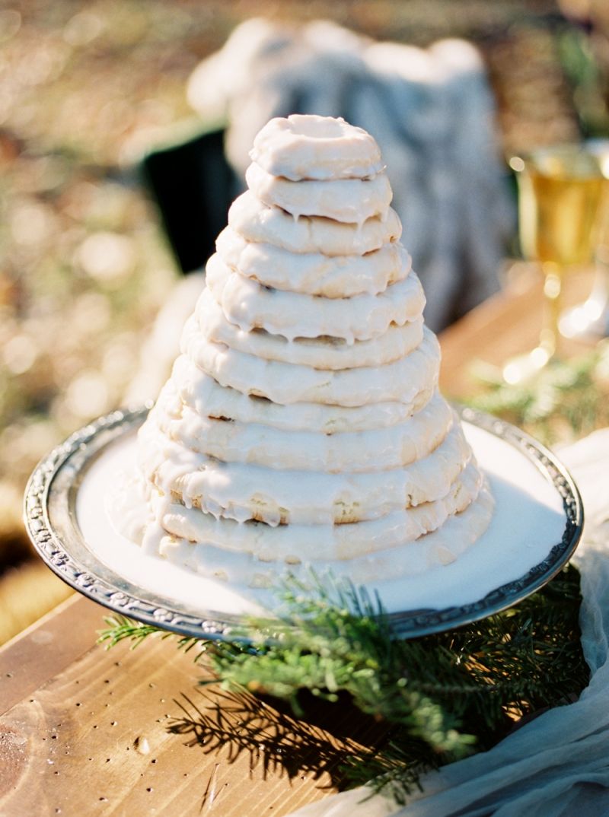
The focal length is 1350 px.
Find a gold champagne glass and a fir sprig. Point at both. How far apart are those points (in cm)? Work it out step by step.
Gold champagne glass: at (555, 233), depth: about 116.1 cm
Fir sprig: at (400, 674), depth: about 66.2 cm
Offset in the image plane: about 32.7 cm
Depth offset = 116.1 - 66.2 = 49.9 cm
Straight-line distance = sqrt(offset in the image plane^2 + depth offset^2) = sqrt(32.7^2 + 49.9^2) = 59.7 cm
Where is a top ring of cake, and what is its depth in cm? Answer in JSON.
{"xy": [316, 150], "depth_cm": 70.4}
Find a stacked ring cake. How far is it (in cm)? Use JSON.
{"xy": [308, 386], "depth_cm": 71.2}
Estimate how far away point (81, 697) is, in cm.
77.0
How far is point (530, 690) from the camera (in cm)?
73.5
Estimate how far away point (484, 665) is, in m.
0.737
